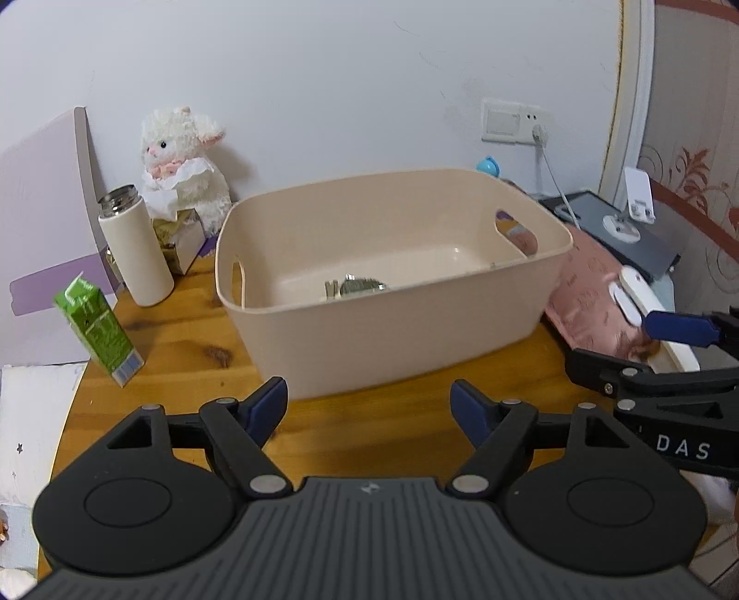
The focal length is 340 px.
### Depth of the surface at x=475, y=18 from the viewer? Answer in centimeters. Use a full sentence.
The surface at x=475, y=18 is at a depth of 46.6 cm.

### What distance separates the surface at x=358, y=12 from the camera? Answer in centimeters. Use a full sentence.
The surface at x=358, y=12 sits 43.9 cm from the camera.

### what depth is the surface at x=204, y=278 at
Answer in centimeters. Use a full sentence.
From where the picture was taken, the surface at x=204, y=278 is about 43.7 cm away.

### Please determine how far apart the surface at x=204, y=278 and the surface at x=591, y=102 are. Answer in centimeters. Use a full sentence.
The real-world distance between the surface at x=204, y=278 and the surface at x=591, y=102 is approximately 89.5 cm.

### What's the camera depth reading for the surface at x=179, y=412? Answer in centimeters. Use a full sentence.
The surface at x=179, y=412 lies at roughly 27.7 cm from the camera.

